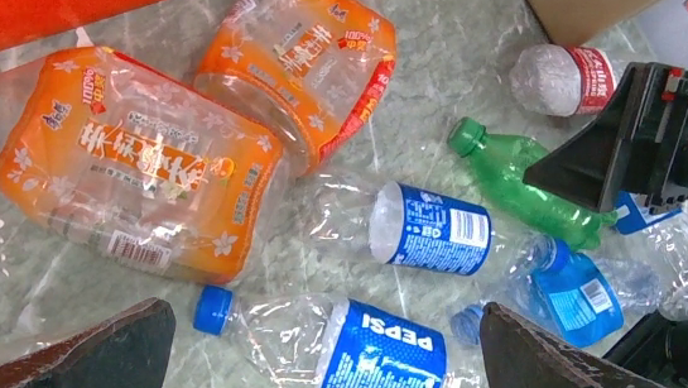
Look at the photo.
Operator: To push the green bottle at pixel (499, 154) off the nearer of the photo's left and right edges, which side of it do I poke, left or right?
Robot: Left.
Operator: With the picture turned half a revolution, where would the green cap at pixel (468, 130) lie relative to the gripper, right or left?
Robot: Left.
